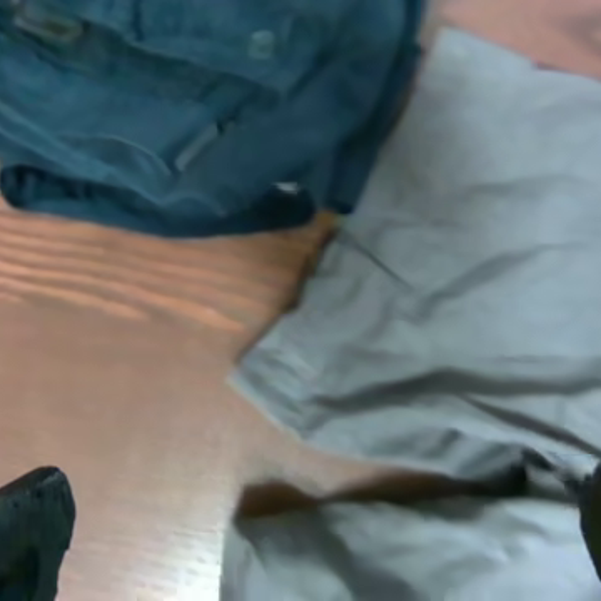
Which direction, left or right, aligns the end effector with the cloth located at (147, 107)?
left
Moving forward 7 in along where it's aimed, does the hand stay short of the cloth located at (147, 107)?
Yes
